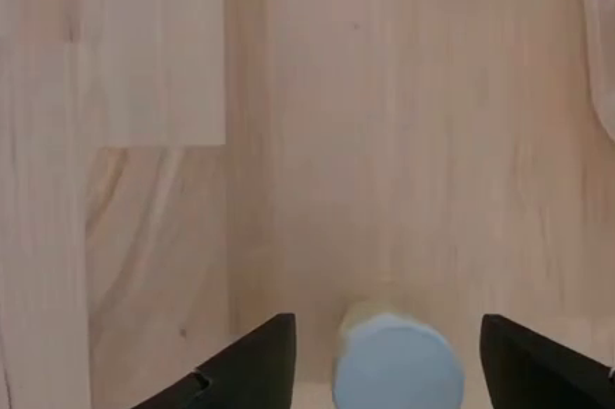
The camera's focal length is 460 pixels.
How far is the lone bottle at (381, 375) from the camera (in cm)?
9.2
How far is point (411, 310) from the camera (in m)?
0.154
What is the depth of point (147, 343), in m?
0.149
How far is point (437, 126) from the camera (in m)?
0.155
